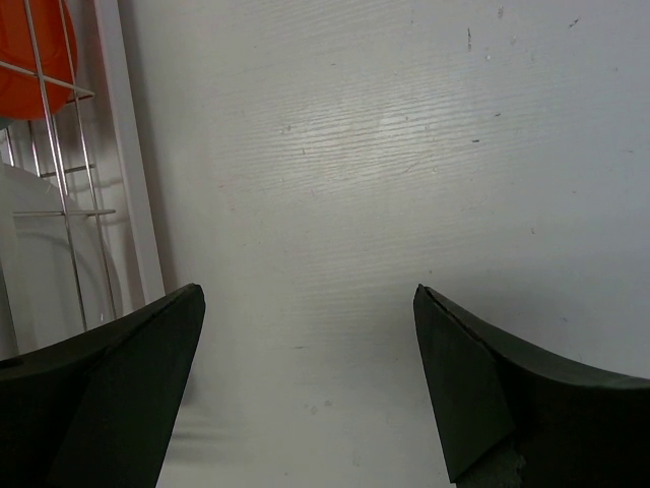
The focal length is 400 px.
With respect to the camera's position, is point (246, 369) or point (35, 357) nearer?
point (35, 357)

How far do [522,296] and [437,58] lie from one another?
179 millimetres

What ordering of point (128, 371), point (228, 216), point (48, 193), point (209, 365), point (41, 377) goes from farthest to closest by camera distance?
point (209, 365) → point (228, 216) → point (48, 193) → point (128, 371) → point (41, 377)

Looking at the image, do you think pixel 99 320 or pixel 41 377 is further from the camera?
pixel 99 320

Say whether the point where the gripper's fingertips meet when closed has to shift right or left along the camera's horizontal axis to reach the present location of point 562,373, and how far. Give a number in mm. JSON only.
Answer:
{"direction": "right", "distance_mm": 49}

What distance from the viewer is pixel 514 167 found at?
0.273m

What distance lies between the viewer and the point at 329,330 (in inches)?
12.76

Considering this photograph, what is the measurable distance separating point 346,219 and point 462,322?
209mm

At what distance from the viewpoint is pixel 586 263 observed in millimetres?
269

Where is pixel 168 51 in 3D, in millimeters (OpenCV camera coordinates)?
(-131, -166, 329)

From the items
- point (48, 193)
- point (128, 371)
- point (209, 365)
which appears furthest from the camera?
point (209, 365)

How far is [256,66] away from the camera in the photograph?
1.022 feet

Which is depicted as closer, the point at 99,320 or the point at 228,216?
the point at 99,320

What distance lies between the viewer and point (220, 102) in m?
0.323

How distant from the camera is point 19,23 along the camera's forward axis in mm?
244

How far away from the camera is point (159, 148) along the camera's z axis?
343 mm

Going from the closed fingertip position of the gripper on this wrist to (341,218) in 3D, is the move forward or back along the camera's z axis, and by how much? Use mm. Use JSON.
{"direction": "forward", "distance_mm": 160}

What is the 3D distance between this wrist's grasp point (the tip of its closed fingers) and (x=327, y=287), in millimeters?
171

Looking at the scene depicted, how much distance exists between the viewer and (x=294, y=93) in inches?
12.06

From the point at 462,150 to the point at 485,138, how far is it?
17 millimetres

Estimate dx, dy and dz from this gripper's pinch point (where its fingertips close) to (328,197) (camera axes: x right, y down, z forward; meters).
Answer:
(0.009, -0.057, 0.161)

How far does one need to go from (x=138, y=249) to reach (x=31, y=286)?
0.087m

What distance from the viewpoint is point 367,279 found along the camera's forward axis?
310 mm

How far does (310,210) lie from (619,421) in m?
0.275

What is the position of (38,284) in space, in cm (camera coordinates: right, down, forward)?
(-17.5, 2.1, 24.0)

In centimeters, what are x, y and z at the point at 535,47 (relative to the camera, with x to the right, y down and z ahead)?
(13.9, -13.4, 26.0)

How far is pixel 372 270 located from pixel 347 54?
0.163 metres
